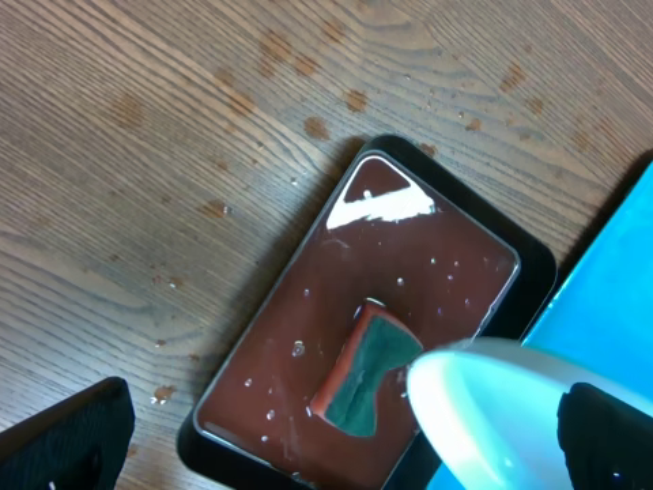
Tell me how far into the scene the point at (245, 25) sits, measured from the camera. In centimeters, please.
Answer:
31.4 centimeters
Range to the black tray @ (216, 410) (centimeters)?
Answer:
33.5 centimeters
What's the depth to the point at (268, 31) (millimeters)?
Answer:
317 millimeters
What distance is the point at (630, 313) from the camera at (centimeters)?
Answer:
39.8 centimeters
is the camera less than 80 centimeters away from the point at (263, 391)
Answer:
yes
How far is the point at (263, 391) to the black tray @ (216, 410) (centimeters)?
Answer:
3.6 centimeters
